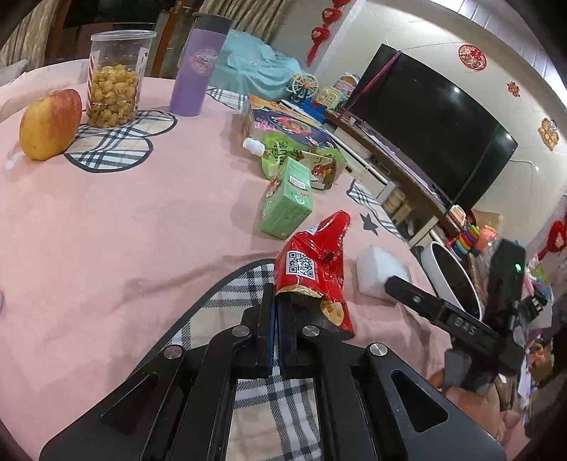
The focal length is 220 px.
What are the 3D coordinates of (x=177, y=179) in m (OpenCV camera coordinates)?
(-0.100, -0.056, 0.208)

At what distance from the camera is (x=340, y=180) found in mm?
393

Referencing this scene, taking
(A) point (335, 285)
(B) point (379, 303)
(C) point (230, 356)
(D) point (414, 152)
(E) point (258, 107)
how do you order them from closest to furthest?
(C) point (230, 356)
(A) point (335, 285)
(B) point (379, 303)
(E) point (258, 107)
(D) point (414, 152)

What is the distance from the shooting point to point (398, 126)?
1.20 metres

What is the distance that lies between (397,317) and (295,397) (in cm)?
15.9

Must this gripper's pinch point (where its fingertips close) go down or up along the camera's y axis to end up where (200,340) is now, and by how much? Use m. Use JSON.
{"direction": "down", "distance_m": 0.034}

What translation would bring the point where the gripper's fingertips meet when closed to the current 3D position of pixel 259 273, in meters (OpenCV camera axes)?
(-0.011, -0.001, 0.048)

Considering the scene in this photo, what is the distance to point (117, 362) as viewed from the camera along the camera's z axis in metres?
0.09

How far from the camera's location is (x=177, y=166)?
0.725 ft

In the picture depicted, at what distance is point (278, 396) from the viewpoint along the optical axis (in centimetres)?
11.6

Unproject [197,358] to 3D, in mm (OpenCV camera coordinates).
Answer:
(-28, 46, 68)

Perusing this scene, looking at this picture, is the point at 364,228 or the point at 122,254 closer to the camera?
the point at 122,254

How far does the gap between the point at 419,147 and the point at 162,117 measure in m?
1.49

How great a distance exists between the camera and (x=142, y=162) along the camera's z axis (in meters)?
0.20

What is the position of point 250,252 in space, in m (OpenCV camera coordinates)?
(-0.020, 0.017, 0.189)

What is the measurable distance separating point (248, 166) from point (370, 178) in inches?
48.63

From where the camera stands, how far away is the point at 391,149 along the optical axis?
4.199ft

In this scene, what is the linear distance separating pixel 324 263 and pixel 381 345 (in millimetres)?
63

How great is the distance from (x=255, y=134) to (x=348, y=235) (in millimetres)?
186

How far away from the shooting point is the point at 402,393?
0.159ft

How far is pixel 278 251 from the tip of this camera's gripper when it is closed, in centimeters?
7.6

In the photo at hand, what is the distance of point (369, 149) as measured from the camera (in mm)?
1282

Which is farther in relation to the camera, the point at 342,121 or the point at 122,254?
the point at 342,121

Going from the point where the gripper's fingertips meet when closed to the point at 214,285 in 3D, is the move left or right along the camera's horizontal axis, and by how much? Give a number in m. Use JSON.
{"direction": "left", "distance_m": 0.043}

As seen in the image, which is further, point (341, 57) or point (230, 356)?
point (341, 57)

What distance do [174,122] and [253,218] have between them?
22.0 cm

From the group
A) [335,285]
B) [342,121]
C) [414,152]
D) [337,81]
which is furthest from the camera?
[337,81]
